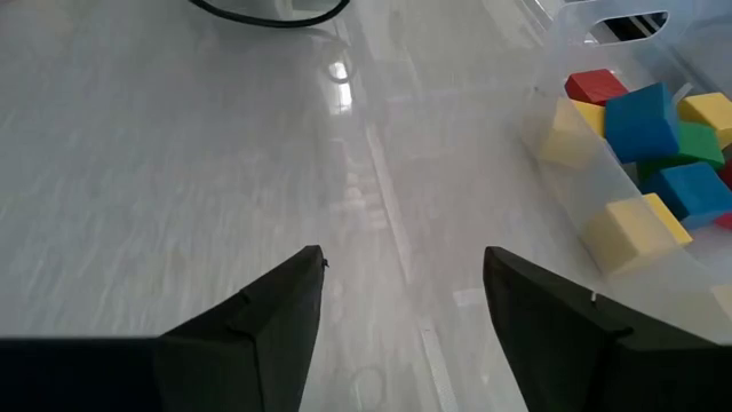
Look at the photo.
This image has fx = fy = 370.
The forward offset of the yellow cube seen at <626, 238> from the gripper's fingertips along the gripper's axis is 7.0 cm.
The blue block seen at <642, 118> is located 19.1 cm from the end effector's fingertips.
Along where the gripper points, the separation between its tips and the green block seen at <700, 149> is 11.6 cm.
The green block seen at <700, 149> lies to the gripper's right.
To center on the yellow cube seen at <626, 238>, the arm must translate right.
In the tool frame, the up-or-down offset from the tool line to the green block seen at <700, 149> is 1.1 cm up.
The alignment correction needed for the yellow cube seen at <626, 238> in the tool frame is 12.0 cm right and 2.5 cm down.
